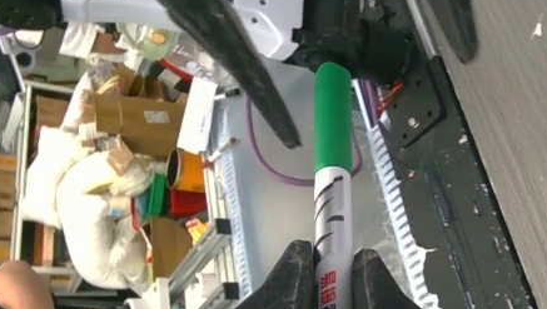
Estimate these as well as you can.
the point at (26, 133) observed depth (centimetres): 405.3
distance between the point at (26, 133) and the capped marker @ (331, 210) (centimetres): 427.6
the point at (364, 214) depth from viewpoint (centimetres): 61.6
